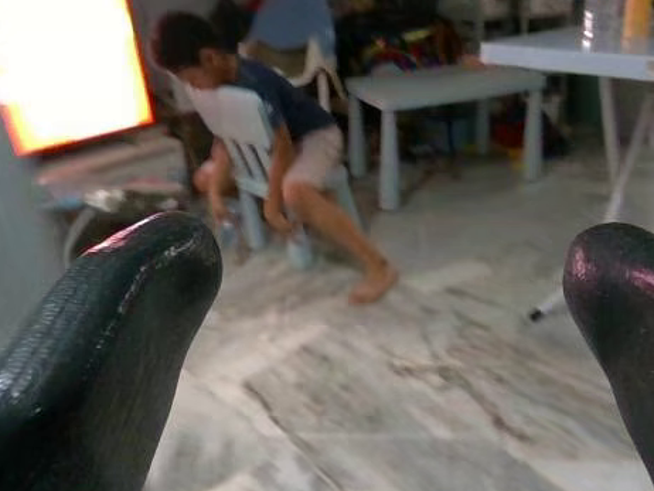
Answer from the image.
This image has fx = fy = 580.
Tell me the distance from the viewpoint to pixel <337, 377>. Reply in plain English.
Seen from the camera, pixel <337, 377> lies at a depth of 56.1 inches.
Estimate the camera's range to pixel <140, 295>. Reply in plain English.
From where the picture was taken, pixel <140, 295> is about 2.9 inches away.
what is distance of pixel <617, 314> to the camera
Reply in plain English.
The distance between the camera and pixel <617, 314> comes out to 3.3 inches.
How far back from the lens is pixel <476, 435>? Reply in plain English.
The z-distance from the camera to pixel <476, 435> is 48.1 inches.
Distance of pixel <278, 486> from the lens? Reply in plain English.
The camera sees pixel <278, 486> at a depth of 45.9 inches.
Depth estimate for pixel <538, 411>, please. Reply in plain English.
The z-distance from the camera to pixel <538, 411> is 49.6 inches.
I want to know how far pixel <542, 446> is from the camera. Reply in plain English.
From where the picture was taken, pixel <542, 446> is about 46.4 inches away.
